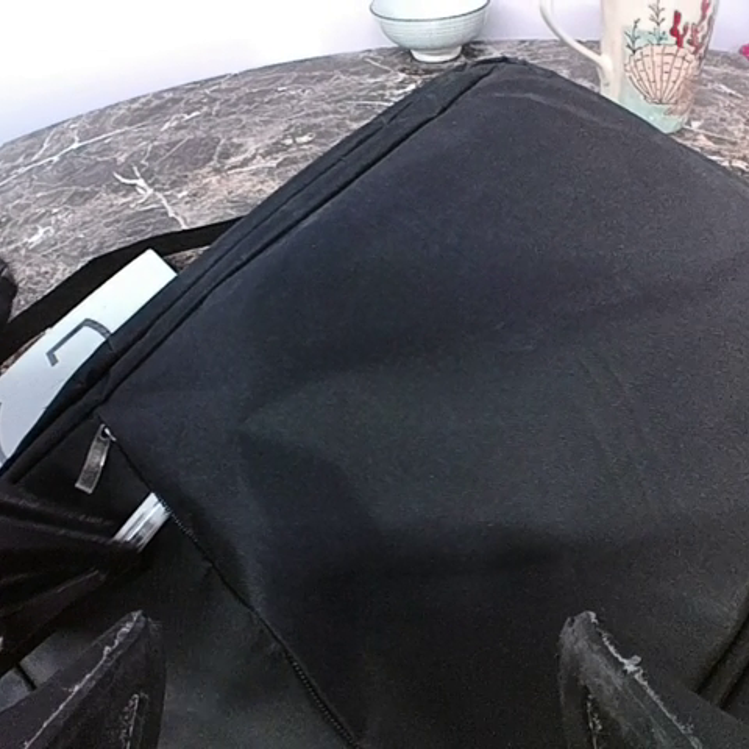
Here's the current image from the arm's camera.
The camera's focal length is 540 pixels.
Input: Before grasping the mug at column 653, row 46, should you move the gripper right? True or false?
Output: true
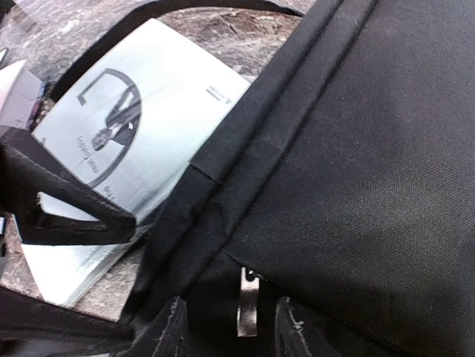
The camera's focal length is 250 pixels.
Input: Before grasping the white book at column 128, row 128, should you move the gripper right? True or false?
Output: false
